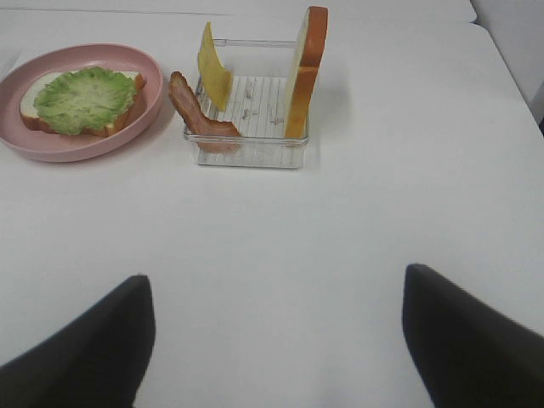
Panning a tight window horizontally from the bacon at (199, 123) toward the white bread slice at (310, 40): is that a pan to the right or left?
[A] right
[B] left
A
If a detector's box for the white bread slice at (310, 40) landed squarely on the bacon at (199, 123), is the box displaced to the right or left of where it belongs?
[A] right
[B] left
B
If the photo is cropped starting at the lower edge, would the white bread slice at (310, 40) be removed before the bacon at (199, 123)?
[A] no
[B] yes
A
